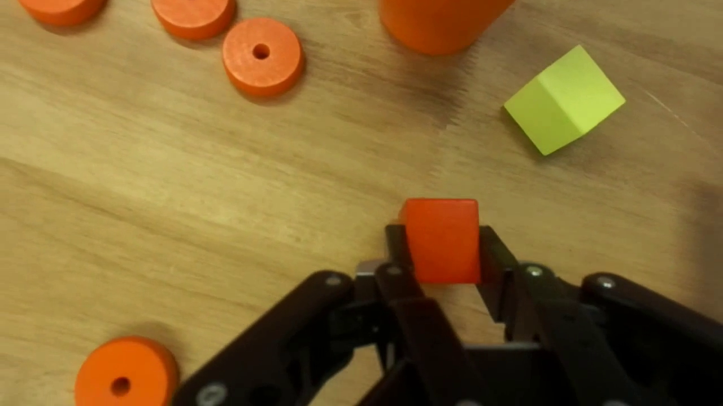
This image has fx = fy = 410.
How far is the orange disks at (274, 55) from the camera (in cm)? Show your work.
True span ≈ 3.6 cm
Edges: (223, 64), (303, 51)
Span in the image = √((303 - 223)² + (64 - 51)²) = 81 px
Distance = focal length × true span / span in the image = 410 × 3.6 / 81 = 18.2 cm
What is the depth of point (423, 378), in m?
0.08
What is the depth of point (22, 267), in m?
0.17
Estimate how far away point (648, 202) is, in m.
0.21
